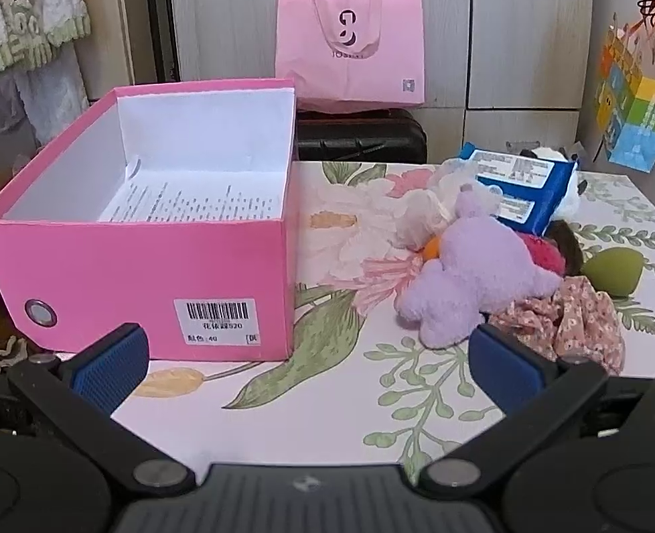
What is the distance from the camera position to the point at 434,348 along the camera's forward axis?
13.13 inches

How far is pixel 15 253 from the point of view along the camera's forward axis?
269 mm

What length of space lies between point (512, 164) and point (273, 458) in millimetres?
322

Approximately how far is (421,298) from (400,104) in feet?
2.470

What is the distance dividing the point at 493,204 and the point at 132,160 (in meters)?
0.389

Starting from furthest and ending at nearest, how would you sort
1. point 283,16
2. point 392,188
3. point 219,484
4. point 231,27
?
point 231,27 > point 283,16 > point 392,188 > point 219,484

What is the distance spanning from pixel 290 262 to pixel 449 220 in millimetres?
140

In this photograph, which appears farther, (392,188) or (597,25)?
(597,25)

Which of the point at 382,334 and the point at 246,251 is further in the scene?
the point at 382,334

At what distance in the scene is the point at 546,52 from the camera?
1091 millimetres

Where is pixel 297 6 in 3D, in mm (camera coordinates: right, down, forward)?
(-59, -546, 952)

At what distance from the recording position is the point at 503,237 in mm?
339

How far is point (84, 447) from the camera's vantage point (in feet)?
0.206

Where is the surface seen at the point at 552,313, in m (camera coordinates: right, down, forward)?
(0.155, 0.035, 0.320)

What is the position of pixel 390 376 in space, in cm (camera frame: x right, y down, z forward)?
(4.1, 7.1, 31.7)

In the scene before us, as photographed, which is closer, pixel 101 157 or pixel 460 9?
pixel 101 157

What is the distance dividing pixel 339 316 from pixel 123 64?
111.8 centimetres

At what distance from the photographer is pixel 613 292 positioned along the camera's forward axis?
36.4cm

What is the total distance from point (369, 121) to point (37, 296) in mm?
858

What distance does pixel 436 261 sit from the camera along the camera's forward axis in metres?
0.347

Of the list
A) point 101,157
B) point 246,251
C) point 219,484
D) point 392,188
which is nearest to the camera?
point 219,484

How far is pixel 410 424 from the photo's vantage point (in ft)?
0.936

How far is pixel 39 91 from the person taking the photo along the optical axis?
3.512 feet
